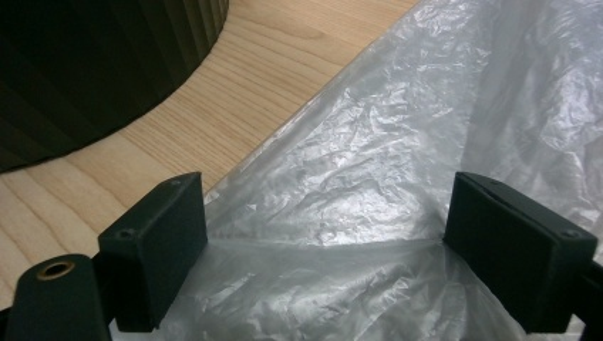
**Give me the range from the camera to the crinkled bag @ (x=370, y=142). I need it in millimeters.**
around 117 mm

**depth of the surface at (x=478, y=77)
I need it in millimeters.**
around 130 mm

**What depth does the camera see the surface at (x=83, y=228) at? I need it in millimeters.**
around 102 mm

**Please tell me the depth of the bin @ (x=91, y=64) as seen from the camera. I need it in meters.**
around 0.094 m

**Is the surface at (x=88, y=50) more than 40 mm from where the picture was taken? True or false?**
true

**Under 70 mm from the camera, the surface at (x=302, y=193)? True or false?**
false

